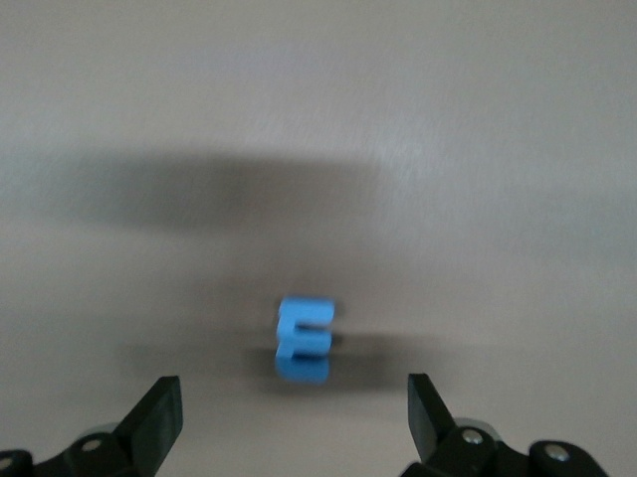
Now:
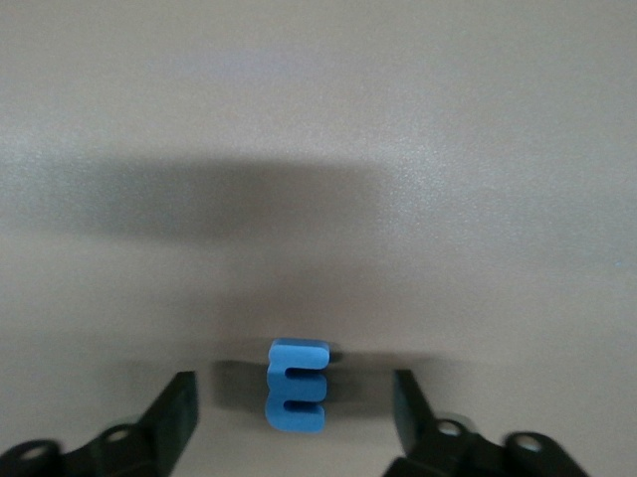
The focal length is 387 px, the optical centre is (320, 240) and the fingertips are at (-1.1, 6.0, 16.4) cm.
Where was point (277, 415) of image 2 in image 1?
[285, 366]
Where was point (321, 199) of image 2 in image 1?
[324, 193]
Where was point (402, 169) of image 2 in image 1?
[403, 165]
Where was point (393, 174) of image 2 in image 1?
[395, 170]
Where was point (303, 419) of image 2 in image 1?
[308, 370]
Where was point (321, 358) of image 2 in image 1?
[327, 315]
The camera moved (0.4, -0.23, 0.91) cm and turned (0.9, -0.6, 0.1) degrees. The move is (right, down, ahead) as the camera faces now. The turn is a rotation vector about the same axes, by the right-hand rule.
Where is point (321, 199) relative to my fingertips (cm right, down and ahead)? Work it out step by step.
In image 1: (324, 193)
Lens distortion: small, but there's too little parallax to triangulate reliably
Depth by eye ≈ 14.8 cm
Right of the camera = (x − centre x) × depth ÷ focal length = (321 − 320) × 14.8 ÷ 387 = 0.0 cm
Down from the camera = (y − centre y) × depth ÷ focal length = (199 − 240) × 14.8 ÷ 387 = -1.6 cm
Offset = (right, down, depth) − fingertips = (0.0, -1.6, 14.8) − (-1.1, 6.0, 16.4) = (1.1, -7.6, -1.6) cm
Is that point where the fingertips would close? no
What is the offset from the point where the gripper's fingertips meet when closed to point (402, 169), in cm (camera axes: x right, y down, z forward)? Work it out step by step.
In image 1: (403, 165)
Lens distortion: small
Corrected for the turn = (403, 165) rotated by (-0.9, 0.6, -0.1) degrees = (407, 171)
Disparity in x = 407 − 402 = 5 px, too small to triangulate
Depth by eye ≈ 14.7 cm
Right of the camera = (x − centre x) × depth ÷ focal length = (402 − 320) × 14.7 ÷ 387 = 3.1 cm
Down from the camera = (y − centre y) × depth ÷ focal length = (169 − 240) × 14.7 ÷ 387 = -2.7 cm
Offset = (right, down, depth) − fingertips = (3.1, -2.7, 14.7) − (-1.1, 6.0, 16.4) = (4.2, -8.7, -1.7) cm
Is that point where the fingertips would close? no
